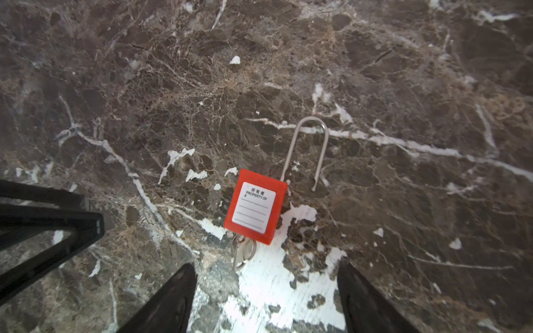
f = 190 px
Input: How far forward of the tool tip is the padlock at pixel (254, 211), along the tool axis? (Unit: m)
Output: 0.051 m
